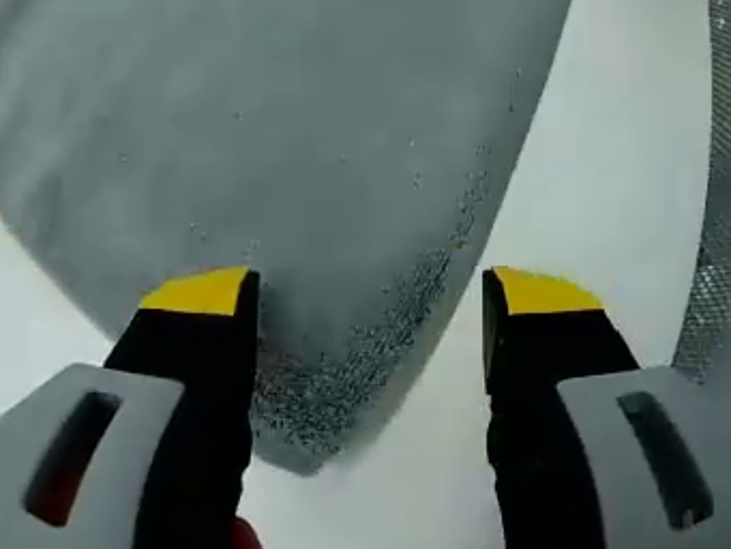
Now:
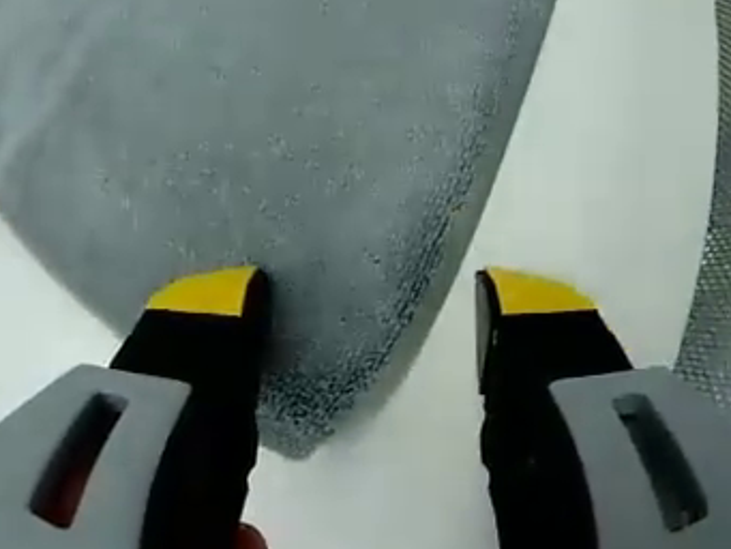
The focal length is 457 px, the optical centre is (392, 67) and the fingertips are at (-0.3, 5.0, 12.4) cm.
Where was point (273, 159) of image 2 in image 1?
[285, 201]
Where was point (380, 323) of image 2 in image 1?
[385, 350]
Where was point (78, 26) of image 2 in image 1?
[97, 61]
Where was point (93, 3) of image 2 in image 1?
[112, 39]
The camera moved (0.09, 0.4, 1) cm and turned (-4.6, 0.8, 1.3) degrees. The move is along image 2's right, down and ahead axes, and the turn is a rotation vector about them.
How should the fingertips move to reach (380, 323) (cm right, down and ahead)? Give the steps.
In image 1: (385, 350)
Lens distortion: too large to triangulate
Depth by eye ≈ 11.4 cm
Right of the camera ≈ -0.3 cm
Down from the camera ≈ 7.2 cm
Offset = (right, down, depth) − fingertips = (-0.3, 7.2, 11.4) − (-0.3, 5.0, 12.4) = (0.0, 2.2, -1.0) cm
If I closed now, would that point be between the fingertips? no
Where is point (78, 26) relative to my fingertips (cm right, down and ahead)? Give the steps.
In image 1: (97, 61)
Lens distortion: too large to triangulate
Depth by eye ≈ 16.7 cm
Right of the camera ≈ -13.9 cm
Down from the camera ≈ -1.8 cm
Offset = (right, down, depth) − fingertips = (-13.9, -1.8, 16.7) − (-0.3, 5.0, 12.4) = (-13.6, -6.8, 4.3) cm
If I closed now, would that point be between the fingertips? no
